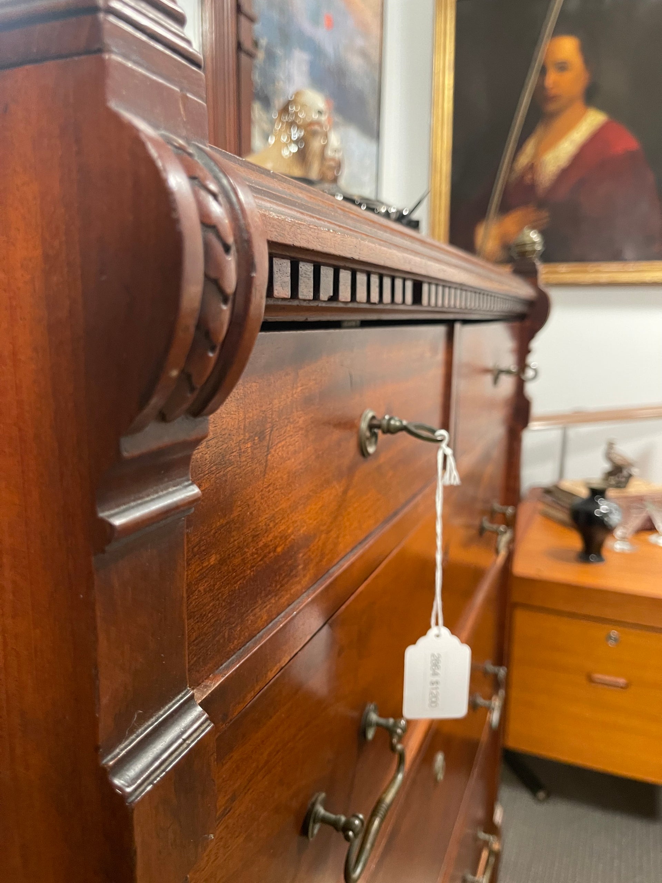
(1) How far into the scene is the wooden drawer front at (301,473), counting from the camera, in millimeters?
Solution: 515 mm
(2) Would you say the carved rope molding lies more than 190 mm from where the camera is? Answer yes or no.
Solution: yes
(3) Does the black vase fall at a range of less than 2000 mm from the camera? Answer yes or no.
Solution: yes
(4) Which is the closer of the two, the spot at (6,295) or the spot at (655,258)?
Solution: the spot at (6,295)
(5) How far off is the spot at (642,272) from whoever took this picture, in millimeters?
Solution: 1896 mm
